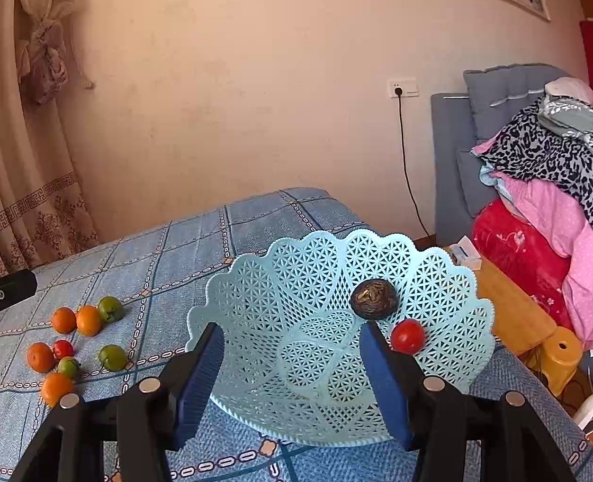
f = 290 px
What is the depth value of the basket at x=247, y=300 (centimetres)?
It's roughly 24.8 cm from the lens.
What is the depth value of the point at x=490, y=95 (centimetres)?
Close to 103.8 cm.
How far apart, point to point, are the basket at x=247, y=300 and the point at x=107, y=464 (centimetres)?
Approximately 19.5 cm.
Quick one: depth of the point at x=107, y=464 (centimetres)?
Around 14.1 cm.
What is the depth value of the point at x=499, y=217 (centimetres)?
It's 106.6 cm away.
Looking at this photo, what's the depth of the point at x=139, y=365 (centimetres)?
24.1 cm from the camera.
